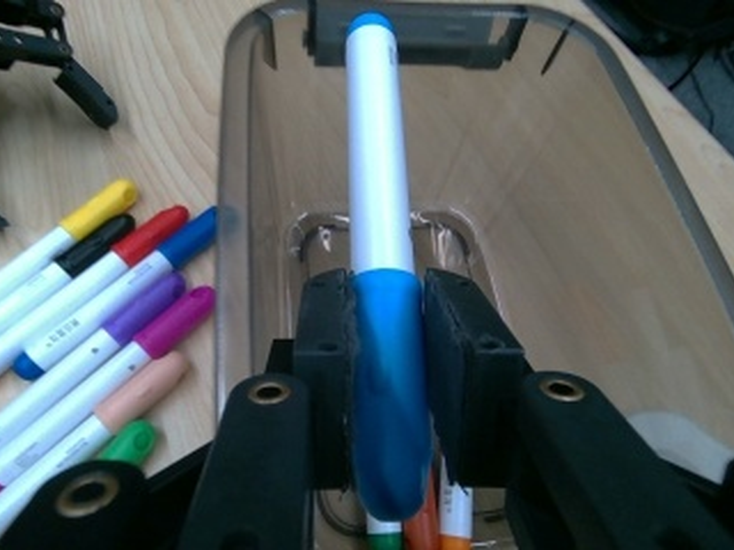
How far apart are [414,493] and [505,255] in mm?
229

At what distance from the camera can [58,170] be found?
11.78 inches

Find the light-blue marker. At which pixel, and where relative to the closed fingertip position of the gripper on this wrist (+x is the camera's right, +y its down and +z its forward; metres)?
[386, 379], offset (0.000, 0.011, -0.018)

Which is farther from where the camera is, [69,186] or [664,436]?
[69,186]

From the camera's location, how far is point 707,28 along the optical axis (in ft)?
4.764

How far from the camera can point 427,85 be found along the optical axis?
0.248 metres

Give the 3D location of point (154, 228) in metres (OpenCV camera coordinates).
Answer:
(-0.118, -0.026, 0.272)

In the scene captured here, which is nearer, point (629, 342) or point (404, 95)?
point (629, 342)

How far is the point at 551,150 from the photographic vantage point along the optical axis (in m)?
0.251

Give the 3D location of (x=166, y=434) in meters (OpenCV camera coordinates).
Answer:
(-0.098, 0.078, 0.239)

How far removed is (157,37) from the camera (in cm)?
36.4

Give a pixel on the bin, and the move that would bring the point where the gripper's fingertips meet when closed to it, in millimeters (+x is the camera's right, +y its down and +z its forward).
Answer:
(664, 230), offset (106, -25, 77)

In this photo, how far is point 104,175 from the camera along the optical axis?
0.302 meters

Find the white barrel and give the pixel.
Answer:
[377, 161]

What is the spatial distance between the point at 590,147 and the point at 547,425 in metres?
0.193

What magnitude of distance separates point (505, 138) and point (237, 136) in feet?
0.519

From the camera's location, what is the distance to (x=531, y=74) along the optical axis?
0.792 ft

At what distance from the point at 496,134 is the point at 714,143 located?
0.236 m

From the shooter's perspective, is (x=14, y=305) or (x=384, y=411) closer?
(x=384, y=411)

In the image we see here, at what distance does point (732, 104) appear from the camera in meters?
1.483
